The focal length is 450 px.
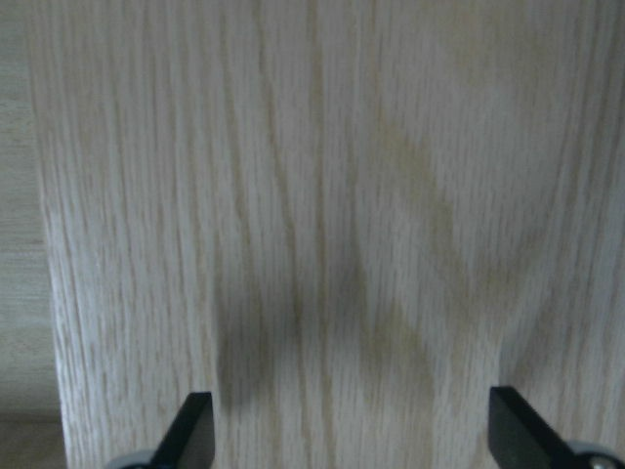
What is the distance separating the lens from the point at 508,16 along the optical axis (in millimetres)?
143

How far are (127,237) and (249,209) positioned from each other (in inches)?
1.73

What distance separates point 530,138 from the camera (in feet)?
0.48

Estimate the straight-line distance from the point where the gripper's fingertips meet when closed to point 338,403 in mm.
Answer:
5

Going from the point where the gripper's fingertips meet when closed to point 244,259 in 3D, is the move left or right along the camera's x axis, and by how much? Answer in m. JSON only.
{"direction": "left", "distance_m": 0.036}

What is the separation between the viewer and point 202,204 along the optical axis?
157 millimetres

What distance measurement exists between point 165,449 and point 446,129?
4.89 inches

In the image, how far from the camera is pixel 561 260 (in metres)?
0.15

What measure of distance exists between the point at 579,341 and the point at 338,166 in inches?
4.12

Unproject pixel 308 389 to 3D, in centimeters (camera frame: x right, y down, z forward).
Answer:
(-0.2, 5.5, 16.3)

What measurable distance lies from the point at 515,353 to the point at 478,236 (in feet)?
0.15

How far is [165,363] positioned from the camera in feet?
0.54

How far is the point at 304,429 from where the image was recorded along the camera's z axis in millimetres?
166

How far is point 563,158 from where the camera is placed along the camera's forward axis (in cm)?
14.9

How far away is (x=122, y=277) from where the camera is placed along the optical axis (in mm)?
158

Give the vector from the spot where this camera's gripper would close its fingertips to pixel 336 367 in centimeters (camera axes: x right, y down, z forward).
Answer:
(-0.4, -1.1, 0.1)

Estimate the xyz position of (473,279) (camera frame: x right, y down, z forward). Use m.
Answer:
(0.055, 0.015, 0.156)

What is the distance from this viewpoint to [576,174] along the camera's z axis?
5.89 inches

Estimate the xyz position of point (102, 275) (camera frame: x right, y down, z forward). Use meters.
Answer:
(-0.074, 0.014, 0.158)

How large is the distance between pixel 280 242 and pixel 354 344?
0.04m

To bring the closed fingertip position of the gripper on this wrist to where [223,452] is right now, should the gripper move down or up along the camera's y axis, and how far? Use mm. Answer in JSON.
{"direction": "down", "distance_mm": 22}

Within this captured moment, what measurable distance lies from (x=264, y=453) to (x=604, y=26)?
18.7 cm
